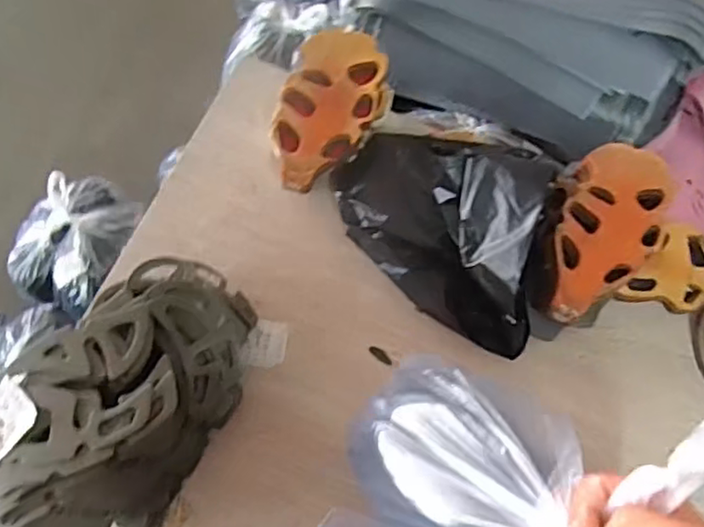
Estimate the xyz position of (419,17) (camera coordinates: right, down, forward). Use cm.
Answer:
(13.8, -50.4, 131.5)

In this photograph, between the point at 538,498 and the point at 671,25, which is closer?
the point at 538,498

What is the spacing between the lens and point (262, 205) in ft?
2.441

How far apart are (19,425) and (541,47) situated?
1.136 metres

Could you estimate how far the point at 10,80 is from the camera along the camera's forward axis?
1.719m

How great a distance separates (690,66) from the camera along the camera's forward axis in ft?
3.832

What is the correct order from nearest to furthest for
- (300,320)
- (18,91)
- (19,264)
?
1. (300,320)
2. (19,264)
3. (18,91)

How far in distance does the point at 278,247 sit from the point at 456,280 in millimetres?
204

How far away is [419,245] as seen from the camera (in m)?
0.694

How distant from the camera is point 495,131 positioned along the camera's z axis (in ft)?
4.693

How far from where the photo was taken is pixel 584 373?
2.304 feet

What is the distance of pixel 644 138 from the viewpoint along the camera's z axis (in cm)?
142.4

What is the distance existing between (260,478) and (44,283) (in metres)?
0.808

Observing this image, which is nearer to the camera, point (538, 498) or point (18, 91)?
point (538, 498)

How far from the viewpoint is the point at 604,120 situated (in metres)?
1.333

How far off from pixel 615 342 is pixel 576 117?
77.4cm

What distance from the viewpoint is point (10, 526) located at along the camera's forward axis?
50.0 centimetres

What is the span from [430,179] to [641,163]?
22.0 cm

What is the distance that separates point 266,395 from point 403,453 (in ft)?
0.816

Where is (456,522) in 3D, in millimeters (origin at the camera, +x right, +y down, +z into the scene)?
(69, 172, 426)

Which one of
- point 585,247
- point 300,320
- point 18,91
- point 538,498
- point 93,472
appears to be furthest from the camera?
point 18,91

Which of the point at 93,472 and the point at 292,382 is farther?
the point at 292,382

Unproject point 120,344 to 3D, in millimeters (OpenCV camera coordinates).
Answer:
(-188, 66, 520)
